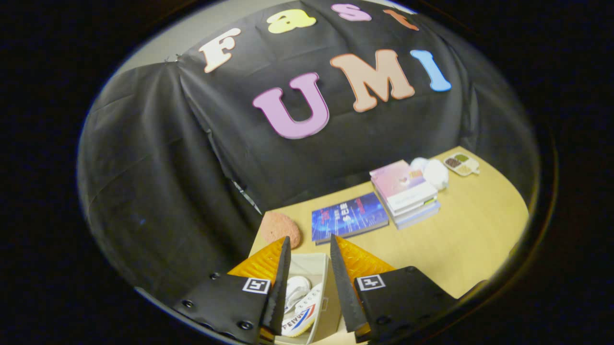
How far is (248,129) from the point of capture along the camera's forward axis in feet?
2.227

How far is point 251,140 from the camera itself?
708mm

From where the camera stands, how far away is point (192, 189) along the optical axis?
561mm

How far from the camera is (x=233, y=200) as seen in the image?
2.574 ft

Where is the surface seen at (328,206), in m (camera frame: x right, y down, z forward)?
(0.072, 0.129, 0.617)

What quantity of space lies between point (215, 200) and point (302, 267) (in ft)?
1.868

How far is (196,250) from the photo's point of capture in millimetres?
451

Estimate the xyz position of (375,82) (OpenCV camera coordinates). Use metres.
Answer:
(0.283, -0.486, 0.524)

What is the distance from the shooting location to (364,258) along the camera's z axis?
0.094 metres

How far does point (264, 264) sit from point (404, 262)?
0.416m

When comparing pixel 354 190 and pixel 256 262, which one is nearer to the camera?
pixel 256 262

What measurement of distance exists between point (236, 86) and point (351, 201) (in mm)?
778

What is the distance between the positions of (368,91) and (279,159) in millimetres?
560

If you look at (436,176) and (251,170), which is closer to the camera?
(436,176)

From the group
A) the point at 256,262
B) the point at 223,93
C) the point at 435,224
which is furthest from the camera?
the point at 223,93

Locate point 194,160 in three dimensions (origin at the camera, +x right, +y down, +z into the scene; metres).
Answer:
(-0.557, -0.099, 0.596)

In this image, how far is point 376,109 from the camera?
0.603m

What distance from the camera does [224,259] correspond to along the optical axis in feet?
1.853

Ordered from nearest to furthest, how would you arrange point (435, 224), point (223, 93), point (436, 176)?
1. point (435, 224)
2. point (436, 176)
3. point (223, 93)

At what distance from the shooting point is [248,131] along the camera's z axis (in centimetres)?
68.5

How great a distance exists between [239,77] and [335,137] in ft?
1.859

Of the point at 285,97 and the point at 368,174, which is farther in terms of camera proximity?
the point at 368,174

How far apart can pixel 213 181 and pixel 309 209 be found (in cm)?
50.1
